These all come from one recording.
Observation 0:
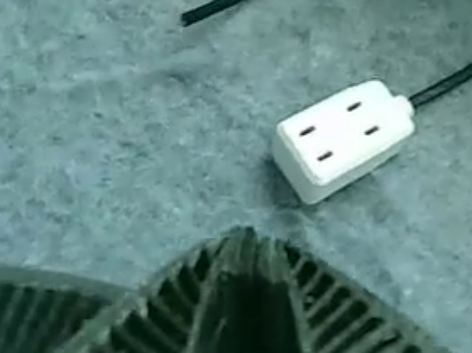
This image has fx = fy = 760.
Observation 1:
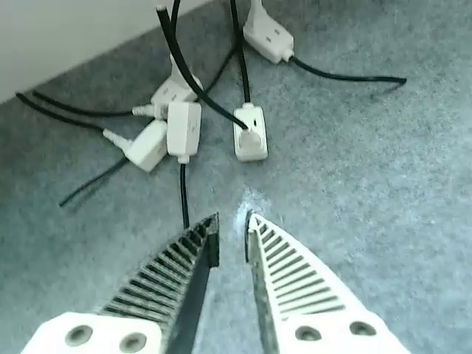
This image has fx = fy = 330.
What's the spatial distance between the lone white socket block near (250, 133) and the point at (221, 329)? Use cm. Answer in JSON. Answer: {"result_cm": 17.5}
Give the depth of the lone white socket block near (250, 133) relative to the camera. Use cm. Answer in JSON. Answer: {"result_cm": 30.4}
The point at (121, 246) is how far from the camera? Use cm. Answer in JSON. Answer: {"result_cm": 31.9}
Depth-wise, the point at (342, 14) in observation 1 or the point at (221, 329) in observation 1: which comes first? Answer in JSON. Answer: {"result": "point at (221, 329) in observation 1"}
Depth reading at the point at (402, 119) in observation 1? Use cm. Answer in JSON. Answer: {"result_cm": 31.6}
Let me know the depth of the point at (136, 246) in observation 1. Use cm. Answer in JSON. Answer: {"result_cm": 31.7}
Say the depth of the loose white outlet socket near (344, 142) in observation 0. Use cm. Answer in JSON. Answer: {"result_cm": 24.8}
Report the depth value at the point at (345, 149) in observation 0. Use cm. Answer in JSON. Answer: {"result_cm": 24.8}
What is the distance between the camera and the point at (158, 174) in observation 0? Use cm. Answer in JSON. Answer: {"result_cm": 27.2}
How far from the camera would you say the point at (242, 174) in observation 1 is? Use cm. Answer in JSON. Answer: {"result_cm": 32.2}
